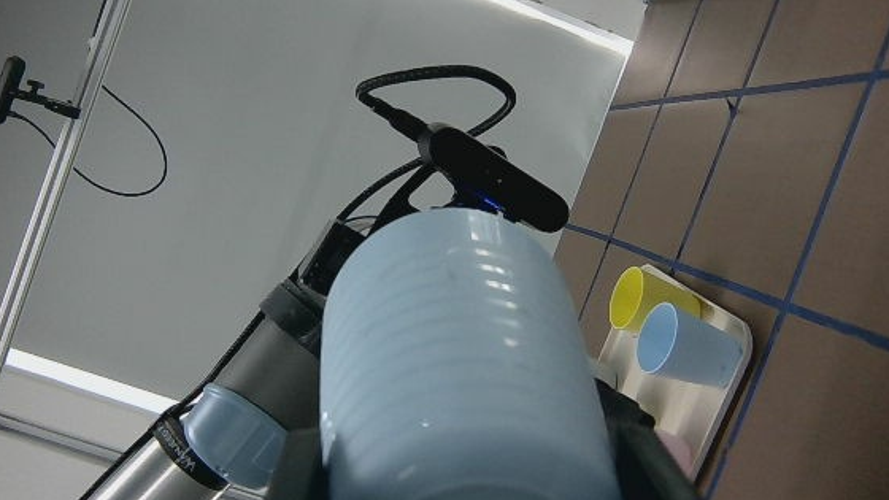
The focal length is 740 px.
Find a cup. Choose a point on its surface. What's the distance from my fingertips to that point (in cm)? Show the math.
Where the fingertips would meet: pixel (470, 467), depth ≈ 16.0 cm
Cup: pixel (640, 289), depth ≈ 85.7 cm
Ahead = object depth − fingertip depth = 85.7 − 16.0 = 69.7 cm
Right of the fingertips ≈ 24.9 cm
Down from the fingertips ≈ 4.4 cm
Distance = √(ahead² + right² + down²) = √(69.7² + 24.9² + 4.4²) = 74.1 cm
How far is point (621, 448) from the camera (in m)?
0.144
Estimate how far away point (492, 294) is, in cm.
16.1
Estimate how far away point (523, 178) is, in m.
0.386
